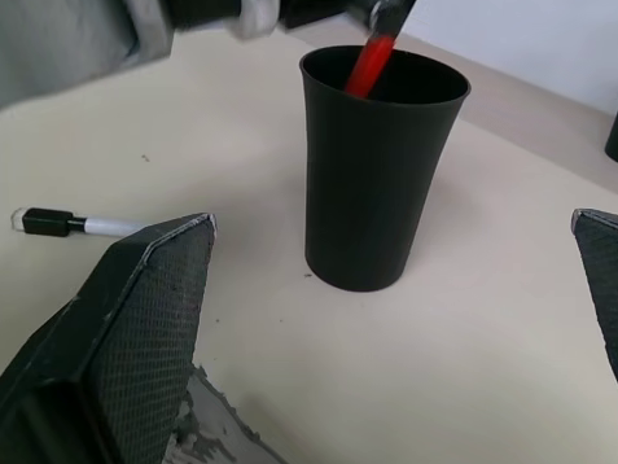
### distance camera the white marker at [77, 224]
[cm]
Somewhere near 30.0 centimetres.

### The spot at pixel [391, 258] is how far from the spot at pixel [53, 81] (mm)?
roughly 181 millimetres

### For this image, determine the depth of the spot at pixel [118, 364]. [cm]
6.5 centimetres.

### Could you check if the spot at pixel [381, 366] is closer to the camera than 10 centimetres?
no

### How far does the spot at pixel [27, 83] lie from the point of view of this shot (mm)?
That's 144 millimetres.

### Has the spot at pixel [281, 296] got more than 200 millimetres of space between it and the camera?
yes

